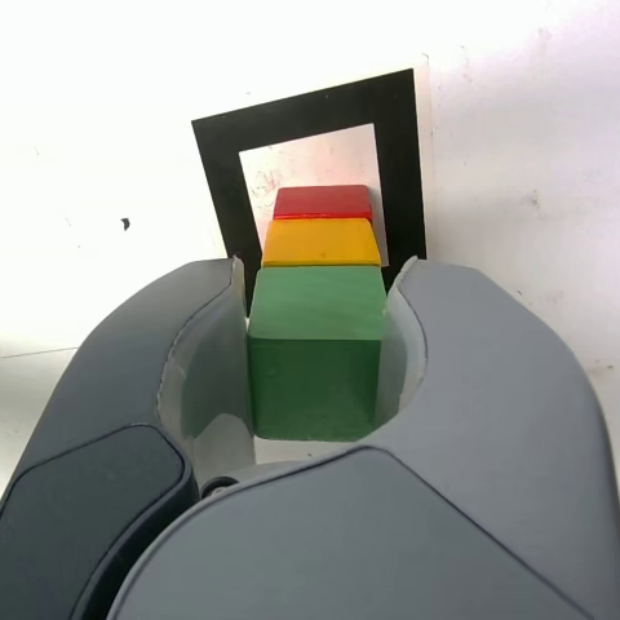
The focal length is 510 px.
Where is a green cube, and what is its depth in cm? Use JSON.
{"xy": [315, 322], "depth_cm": 12.8}
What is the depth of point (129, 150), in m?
0.240
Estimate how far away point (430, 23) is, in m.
0.199
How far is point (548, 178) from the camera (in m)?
0.223
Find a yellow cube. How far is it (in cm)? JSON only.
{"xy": [296, 242], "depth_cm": 17.4}
